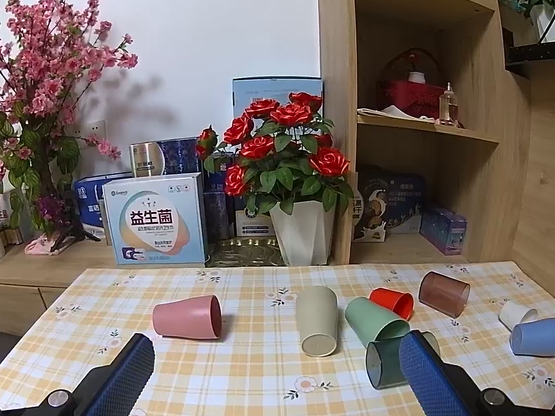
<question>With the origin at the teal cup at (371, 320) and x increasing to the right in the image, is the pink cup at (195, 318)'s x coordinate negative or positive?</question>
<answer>negative</answer>
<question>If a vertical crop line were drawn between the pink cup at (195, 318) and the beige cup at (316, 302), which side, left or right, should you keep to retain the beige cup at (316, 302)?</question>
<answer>right</answer>
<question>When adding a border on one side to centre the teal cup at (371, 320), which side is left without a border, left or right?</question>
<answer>left</answer>
